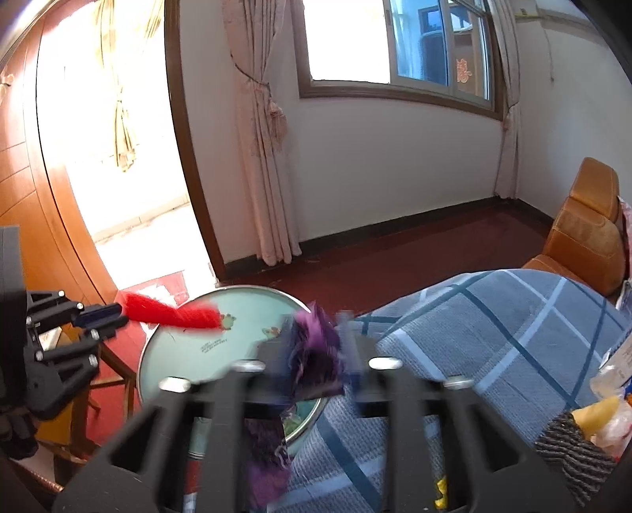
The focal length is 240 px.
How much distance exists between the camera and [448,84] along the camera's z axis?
117.7cm

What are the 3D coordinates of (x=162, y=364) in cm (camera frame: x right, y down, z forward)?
(-19.1, 13.3, 24.5)

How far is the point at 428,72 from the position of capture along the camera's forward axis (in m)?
1.10

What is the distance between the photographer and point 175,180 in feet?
7.41

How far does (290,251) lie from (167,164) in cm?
198.9

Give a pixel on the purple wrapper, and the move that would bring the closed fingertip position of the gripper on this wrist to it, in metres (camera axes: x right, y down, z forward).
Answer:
[316,347], offset (0.000, 0.003, -0.025)

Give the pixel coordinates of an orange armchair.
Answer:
[584,233]

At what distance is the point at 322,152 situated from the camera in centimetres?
112.1

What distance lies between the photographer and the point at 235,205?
1075mm

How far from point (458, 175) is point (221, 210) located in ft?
5.45

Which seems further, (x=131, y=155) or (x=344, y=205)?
(x=131, y=155)

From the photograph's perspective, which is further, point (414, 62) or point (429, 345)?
point (414, 62)

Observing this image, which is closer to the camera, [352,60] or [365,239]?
[352,60]

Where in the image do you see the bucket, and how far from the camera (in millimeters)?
(189, 347), 300 millimeters

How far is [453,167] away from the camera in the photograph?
4.849ft

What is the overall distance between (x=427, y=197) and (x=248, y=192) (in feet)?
3.97

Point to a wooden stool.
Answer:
(79, 414)

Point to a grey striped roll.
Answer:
[572,453]

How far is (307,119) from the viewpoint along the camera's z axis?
1002mm

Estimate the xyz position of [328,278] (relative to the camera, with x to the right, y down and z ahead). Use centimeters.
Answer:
(8.2, 10.3, 125.8)

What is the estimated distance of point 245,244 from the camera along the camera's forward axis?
120.1 centimetres

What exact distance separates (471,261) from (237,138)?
1461 millimetres

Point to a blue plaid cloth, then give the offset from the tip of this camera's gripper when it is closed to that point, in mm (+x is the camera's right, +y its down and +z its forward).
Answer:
(493,339), offset (189, 48, 65)
